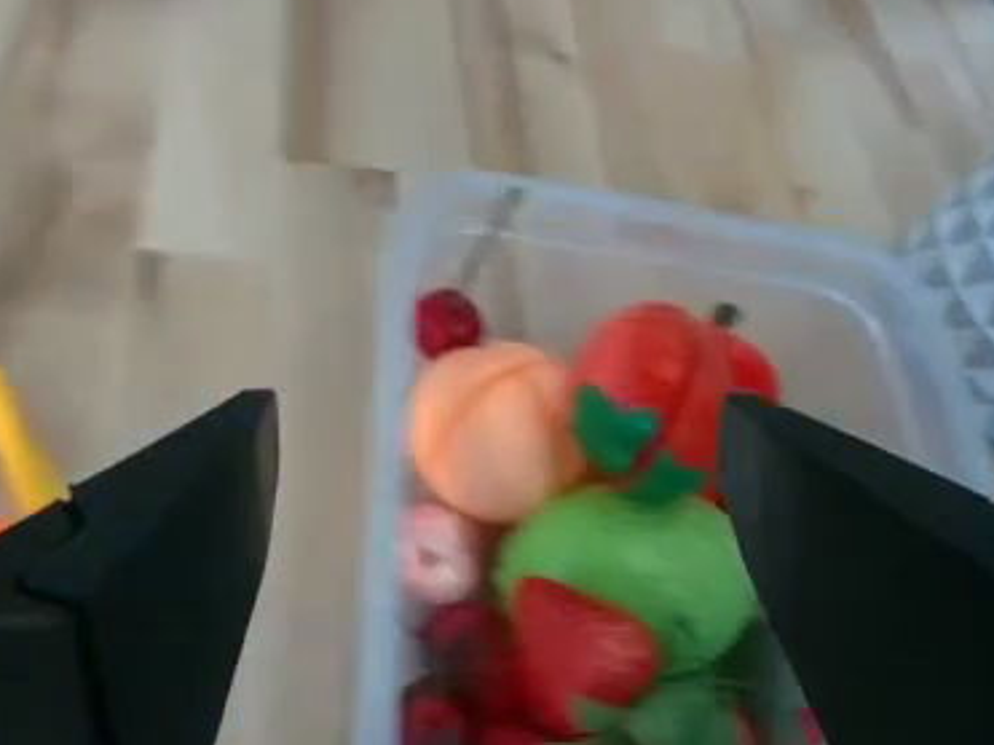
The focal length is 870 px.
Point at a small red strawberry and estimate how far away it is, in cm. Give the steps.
Location: (590, 660)
Edges: (519, 643), (639, 695)
Span in the image = sqrt((639 - 519)**2 + (695 - 643)**2) = 131 px
Physical span ~ 2.9 cm
Depth = focal length * physical span / span in the image = 870 * 2.9 / 131 = 19.3 cm
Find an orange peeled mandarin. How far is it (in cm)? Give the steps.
Location: (497, 454)
Edges: (475, 345), (508, 522)
Span in the image = sqrt((508 - 475)**2 + (522 - 345)**2) = 180 px
Physical span ~ 4.8 cm
Depth = focal length * physical span / span in the image = 870 * 4.8 / 180 = 23.2 cm
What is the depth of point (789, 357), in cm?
32.3
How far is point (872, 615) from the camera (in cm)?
7.6
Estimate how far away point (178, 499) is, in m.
0.074
